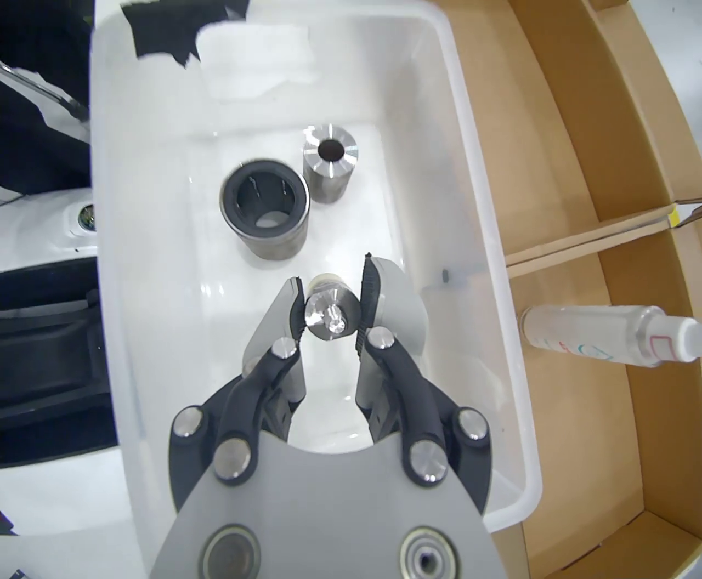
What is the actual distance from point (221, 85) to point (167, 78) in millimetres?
33

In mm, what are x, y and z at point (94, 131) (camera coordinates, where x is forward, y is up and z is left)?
(122, 71, 120)

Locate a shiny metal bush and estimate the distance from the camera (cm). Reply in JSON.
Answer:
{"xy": [330, 158], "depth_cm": 18.3}

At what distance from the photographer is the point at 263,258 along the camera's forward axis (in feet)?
0.689

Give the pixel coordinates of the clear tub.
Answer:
[477, 231]

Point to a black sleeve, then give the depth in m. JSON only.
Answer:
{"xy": [265, 219], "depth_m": 0.216}

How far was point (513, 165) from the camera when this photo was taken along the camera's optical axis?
252mm

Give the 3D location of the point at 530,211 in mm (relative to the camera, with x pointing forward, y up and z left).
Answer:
(250, 64, -189)

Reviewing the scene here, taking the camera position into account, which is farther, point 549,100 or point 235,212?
point 549,100

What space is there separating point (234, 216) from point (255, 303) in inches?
3.33

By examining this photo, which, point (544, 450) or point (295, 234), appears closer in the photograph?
point (295, 234)

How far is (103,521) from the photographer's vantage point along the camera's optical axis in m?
0.364

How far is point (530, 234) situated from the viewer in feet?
0.811

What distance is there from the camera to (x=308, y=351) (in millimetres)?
216

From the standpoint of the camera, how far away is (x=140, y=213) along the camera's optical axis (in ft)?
0.491

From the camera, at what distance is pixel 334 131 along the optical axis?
18.1 cm

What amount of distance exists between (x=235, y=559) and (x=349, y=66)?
0.240 meters

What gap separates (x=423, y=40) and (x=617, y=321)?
22.1 centimetres

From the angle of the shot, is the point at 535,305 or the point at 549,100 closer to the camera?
the point at 535,305

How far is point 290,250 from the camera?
194 mm

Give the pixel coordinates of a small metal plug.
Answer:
(328,318)
